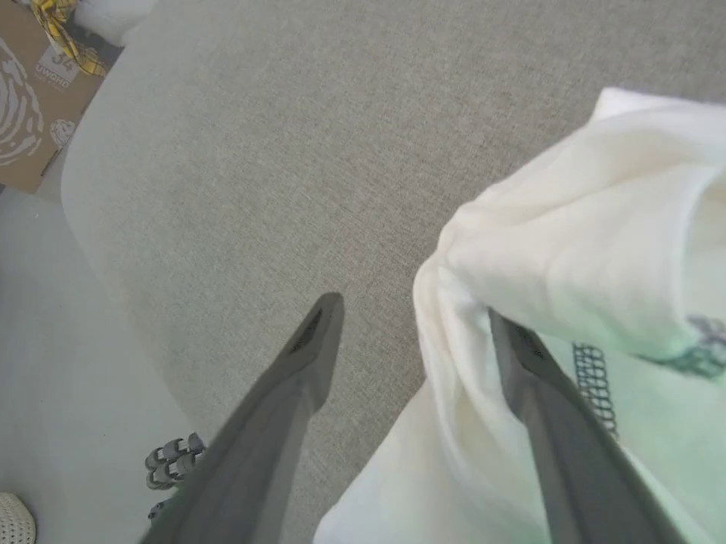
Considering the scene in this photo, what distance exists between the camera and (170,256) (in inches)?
9.94

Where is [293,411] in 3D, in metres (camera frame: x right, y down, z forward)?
(-0.013, 0.026, 0.071)

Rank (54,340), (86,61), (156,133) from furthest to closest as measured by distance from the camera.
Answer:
(86,61)
(54,340)
(156,133)

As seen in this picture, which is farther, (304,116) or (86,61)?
(86,61)

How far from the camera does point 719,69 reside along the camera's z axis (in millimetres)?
107

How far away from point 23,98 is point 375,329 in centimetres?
147.6

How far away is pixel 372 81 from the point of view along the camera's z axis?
0.613 ft

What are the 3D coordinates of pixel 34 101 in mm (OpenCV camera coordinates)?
(-961, -500, 1145)

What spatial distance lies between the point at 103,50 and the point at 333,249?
1.463m

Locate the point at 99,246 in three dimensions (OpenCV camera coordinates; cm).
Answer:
(-20.5, -2.0, 30.9)

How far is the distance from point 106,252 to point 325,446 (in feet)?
0.802

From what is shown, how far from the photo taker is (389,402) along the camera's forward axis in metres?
0.146

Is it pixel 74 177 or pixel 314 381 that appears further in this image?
pixel 74 177

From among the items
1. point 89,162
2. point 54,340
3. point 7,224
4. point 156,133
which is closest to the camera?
point 156,133

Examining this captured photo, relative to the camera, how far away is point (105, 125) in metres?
0.356

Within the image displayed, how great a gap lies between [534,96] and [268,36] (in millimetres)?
190

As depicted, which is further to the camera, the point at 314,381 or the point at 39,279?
the point at 39,279

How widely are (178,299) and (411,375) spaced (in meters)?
0.163

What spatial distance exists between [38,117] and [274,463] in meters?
1.549

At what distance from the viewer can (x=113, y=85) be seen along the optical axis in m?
0.373

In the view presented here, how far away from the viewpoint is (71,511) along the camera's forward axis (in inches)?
31.38

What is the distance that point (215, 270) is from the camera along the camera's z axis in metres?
0.224

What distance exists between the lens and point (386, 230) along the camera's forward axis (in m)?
0.162
